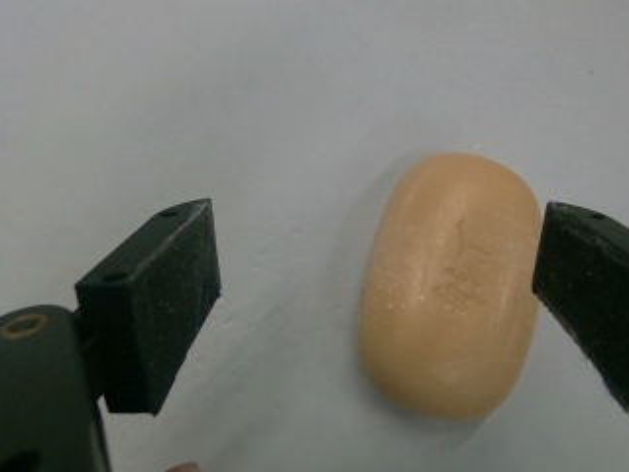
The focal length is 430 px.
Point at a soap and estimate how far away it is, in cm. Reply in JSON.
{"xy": [451, 286], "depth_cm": 13.4}
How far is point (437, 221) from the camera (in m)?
0.141
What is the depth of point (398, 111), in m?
0.183
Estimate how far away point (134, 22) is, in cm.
18.8
